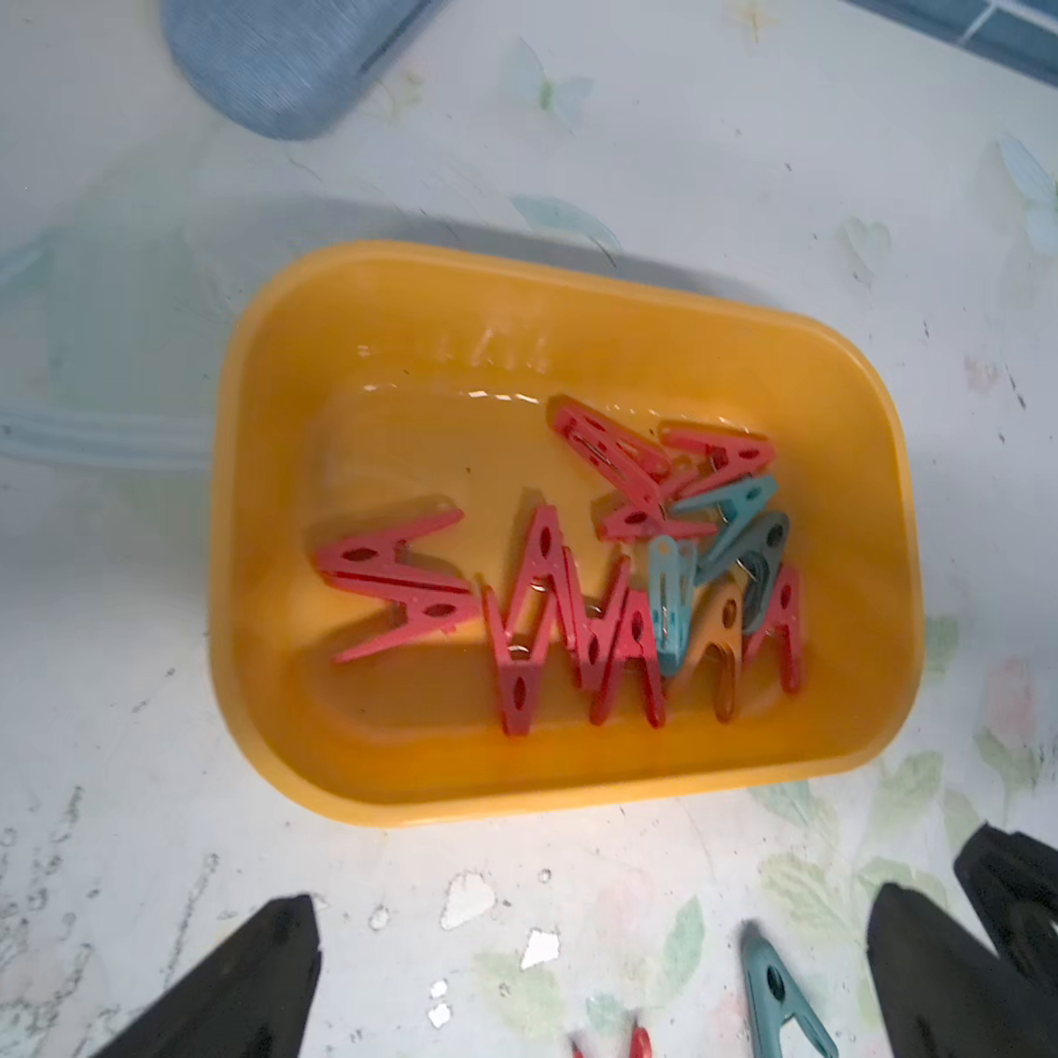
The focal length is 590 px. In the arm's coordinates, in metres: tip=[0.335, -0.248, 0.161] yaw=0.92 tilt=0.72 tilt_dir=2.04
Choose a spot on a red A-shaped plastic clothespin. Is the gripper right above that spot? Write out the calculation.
Red A-shaped plastic clothespin: at (361, 563)
Spot straight below the gripper: (492, 796)
Gap right in the image ≈ -0.041 m
Gap up in the image ≈ 0.070 m
Image right, in the arm's axes = (cos(yaw), sin(yaw)) = (cos(0.92), sin(0.92)) = (0.606, 0.796)
Image up, in the arm's axes = (-sin(yaw), cos(yaw)) = (-0.796, 0.606)
Move = gap right * image right + gap up * image up = -0.041 * (0.606, 0.796) + 0.070 * (-0.796, 0.606) = (-0.081, 0.010) m
Target = tip + move = (0.335, -0.248) + (-0.081, 0.010) = (0.254, -0.238) m
Length of the move = sqrt((-0.081)^2 + 0.010^2) = 0.082 m
Lined up (within 0.02 m)? 0.082 >= 0.02, so no
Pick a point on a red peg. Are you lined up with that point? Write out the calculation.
Red peg: at (519, 670)
Spot straight below the gripper: (492, 796)
Gap right in the image ≈ 0.020 m
Gap up in the image ≈ 0.033 m
Image right, in the arm's axes = (cos(yaw), sin(yaw)) = (cos(0.92), sin(0.92)) = (0.606, 0.796)
Image up, in the arm's axes = (-sin(yaw), cos(yaw)) = (-0.796, 0.606)
Move = gap right * image right + gap up * image up = 0.020 * (0.606, 0.796) + 0.033 * (-0.796, 0.606) = (-0.014, 0.036) m
Target = tip + move = (0.335, -0.248) + (-0.014, 0.036) = (0.321, -0.212) m
Length of the move = sqrt((-0.014)^2 + 0.036^2) = 0.039 m
Lined up (within 0.02 m)? 0.039 >= 0.02, so no
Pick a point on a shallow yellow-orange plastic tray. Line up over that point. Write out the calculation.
Shallow yellow-orange plastic tray: at (402, 354)
Spot straight below the gripper: (492, 796)
Gap right in the image ≈ -0.029 m
Gap up in the image ≈ 0.147 m
Image right, in the arm's axes = (cos(yaw), sin(yaw)) = (cos(0.92), sin(0.92)) = (0.606, 0.796)
Image up, in the arm's axes = (-sin(yaw), cos(yaw)) = (-0.796, 0.606)
Move = gap right * image right + gap up * image up = -0.029 * (0.606, 0.796) + 0.147 * (-0.796, 0.606) = (-0.135, 0.066) m
Target = tip + move = (0.335, -0.248) + (-0.135, 0.066) = (0.200, -0.182) m
Length of the move = sqrt((-0.135)^2 + 0.066^2) = 0.150 m
Lined up to begin with (within 0.02 m)? 0.150 >= 0.02, so no
